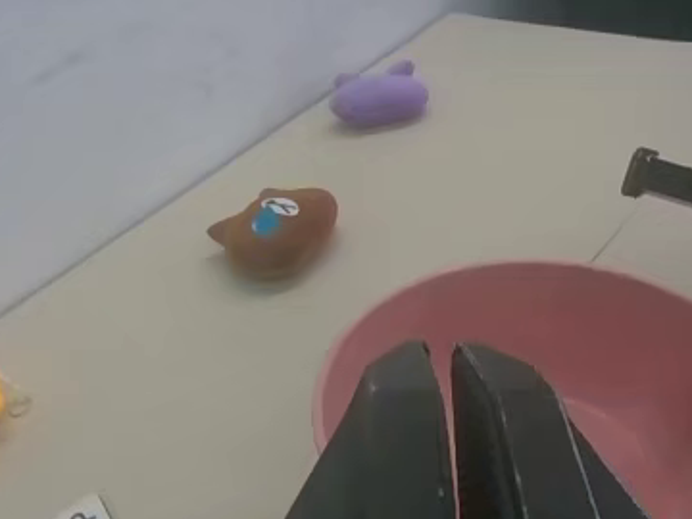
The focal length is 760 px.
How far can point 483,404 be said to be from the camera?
7.7 centimetres

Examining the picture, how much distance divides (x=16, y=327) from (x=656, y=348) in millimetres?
526

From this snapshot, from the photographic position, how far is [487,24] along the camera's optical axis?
0.935m

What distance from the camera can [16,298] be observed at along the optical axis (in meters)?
0.655

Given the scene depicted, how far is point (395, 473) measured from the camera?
0.064 m

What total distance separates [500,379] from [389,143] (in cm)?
68.2

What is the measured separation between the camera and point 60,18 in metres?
0.629

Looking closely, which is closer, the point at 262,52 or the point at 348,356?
the point at 348,356

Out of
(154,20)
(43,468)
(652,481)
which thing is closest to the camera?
(652,481)

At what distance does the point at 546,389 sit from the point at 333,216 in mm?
536

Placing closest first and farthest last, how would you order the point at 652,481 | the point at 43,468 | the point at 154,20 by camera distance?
the point at 652,481 < the point at 43,468 < the point at 154,20

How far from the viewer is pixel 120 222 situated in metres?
0.711

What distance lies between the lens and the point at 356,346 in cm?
27.6

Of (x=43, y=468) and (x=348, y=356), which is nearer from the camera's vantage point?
(x=348, y=356)

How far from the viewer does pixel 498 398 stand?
0.075 metres

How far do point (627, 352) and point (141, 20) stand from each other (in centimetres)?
55.0

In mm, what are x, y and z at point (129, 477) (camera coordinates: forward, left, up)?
(469, 135, -136)

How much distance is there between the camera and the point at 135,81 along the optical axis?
691mm

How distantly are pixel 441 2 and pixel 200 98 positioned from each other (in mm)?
372

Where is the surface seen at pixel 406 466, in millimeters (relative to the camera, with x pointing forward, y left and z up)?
(65, -5, -18)

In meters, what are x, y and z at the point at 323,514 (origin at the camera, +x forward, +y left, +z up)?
(0.064, 0.002, -0.022)
